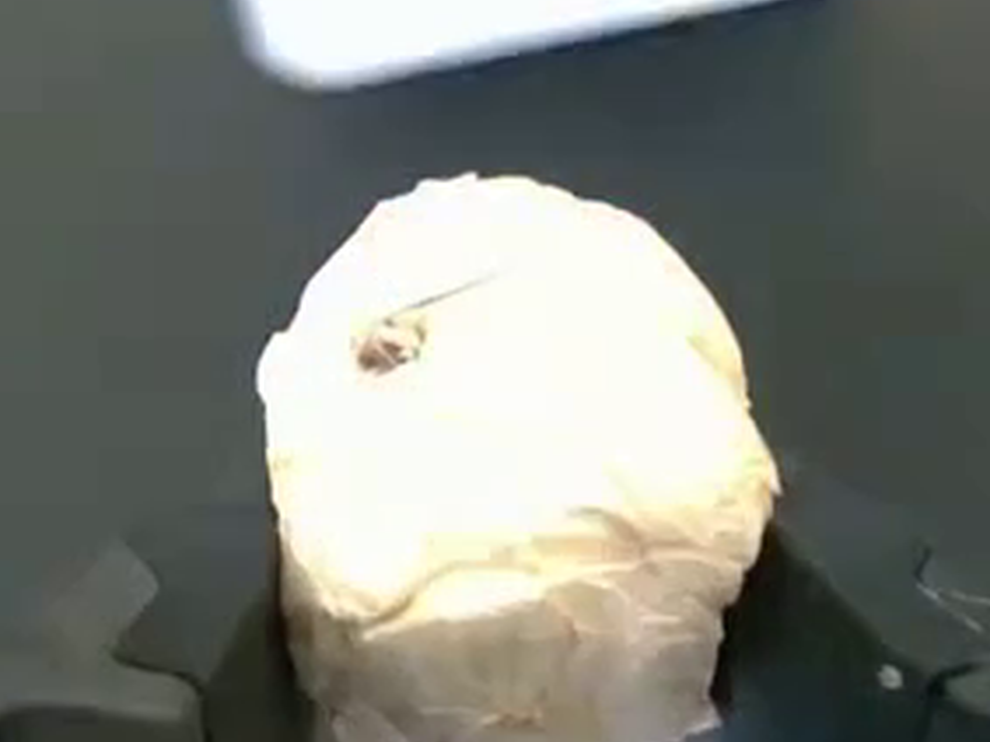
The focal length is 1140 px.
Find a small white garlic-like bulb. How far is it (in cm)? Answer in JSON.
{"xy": [522, 463], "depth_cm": 7.8}
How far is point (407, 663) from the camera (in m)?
0.076
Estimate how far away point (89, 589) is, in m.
0.068
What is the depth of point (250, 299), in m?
0.267
